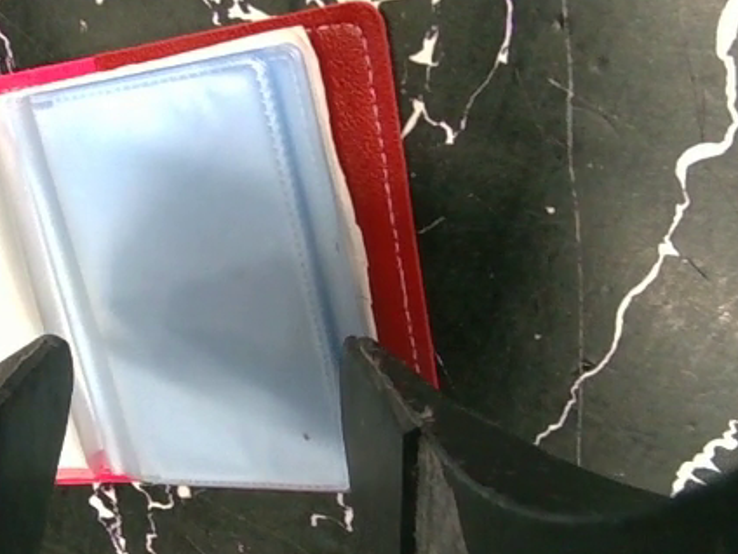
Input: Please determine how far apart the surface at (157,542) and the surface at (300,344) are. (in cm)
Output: 8.3 centimeters.
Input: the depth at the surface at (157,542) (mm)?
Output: 197 millimeters.
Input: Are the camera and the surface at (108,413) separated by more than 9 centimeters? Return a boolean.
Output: True
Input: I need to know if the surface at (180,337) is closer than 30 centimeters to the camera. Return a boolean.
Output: True
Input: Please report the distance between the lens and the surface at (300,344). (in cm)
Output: 15.5 centimeters.
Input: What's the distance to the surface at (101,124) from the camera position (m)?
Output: 0.146 meters.
